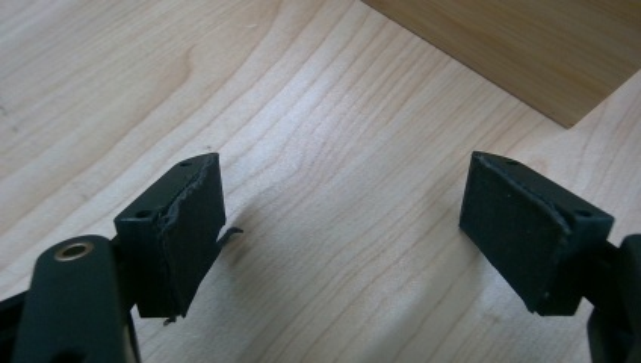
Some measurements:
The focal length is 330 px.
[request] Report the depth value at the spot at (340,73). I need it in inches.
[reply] 5.0 in.
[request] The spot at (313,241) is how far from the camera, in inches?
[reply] 4.0 in.
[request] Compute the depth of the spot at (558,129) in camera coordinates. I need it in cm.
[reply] 11.3 cm.
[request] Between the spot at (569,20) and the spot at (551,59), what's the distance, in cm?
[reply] 1.3 cm.
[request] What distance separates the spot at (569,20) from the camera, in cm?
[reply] 9.1 cm.
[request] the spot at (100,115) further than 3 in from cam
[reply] Yes.
